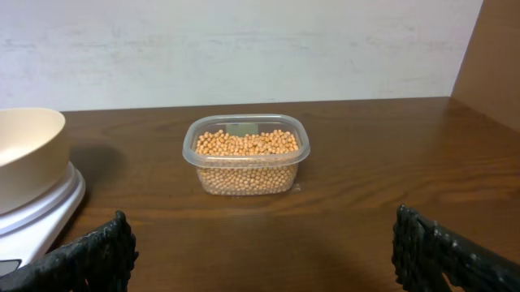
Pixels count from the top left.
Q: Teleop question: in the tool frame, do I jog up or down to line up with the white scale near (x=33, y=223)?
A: Down.
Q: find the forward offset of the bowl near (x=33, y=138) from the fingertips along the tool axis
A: 9.8 inches.
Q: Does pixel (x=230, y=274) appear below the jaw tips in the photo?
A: Yes.
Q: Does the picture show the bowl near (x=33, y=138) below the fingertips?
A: No.
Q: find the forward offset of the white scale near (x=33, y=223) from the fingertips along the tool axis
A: 5.8 inches.
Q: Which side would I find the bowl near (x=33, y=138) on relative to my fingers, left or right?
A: Left.
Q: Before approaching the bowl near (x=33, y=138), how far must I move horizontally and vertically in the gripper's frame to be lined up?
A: 11.9 inches left and 2.6 inches down.
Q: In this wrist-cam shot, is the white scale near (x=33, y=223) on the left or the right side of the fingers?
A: Left.
